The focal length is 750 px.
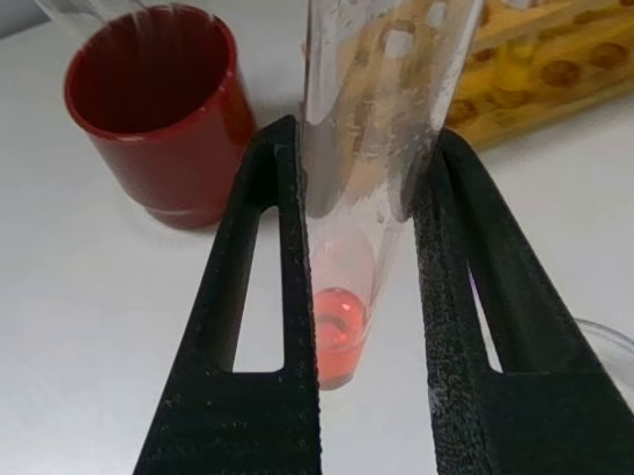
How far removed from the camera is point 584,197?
371 millimetres

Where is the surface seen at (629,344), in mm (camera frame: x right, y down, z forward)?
(135, 46, 333)

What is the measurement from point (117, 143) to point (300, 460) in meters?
0.264

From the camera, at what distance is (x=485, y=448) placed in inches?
3.00

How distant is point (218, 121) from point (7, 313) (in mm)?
159

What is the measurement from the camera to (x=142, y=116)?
0.377 m

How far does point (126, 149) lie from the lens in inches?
12.63

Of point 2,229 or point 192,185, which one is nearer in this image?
point 192,185

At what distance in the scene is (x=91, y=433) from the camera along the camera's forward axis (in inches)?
13.71

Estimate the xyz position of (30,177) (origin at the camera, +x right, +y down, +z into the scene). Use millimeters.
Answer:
(-167, -35, 426)

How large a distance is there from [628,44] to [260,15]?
0.216 meters

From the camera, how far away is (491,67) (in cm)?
39.6

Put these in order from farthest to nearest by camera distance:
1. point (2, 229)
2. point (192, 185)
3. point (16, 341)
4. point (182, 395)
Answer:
point (2, 229), point (16, 341), point (192, 185), point (182, 395)

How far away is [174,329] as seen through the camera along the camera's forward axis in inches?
14.46

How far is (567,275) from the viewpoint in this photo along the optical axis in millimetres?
353

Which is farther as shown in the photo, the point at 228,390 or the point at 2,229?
the point at 2,229

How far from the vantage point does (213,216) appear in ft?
1.262

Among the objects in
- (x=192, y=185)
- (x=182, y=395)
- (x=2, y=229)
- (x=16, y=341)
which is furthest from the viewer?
(x=2, y=229)

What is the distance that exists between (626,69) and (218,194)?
0.725ft

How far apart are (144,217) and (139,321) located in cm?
6.0

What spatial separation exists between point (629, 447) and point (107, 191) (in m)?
0.372

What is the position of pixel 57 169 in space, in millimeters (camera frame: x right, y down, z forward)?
(-151, -40, 426)
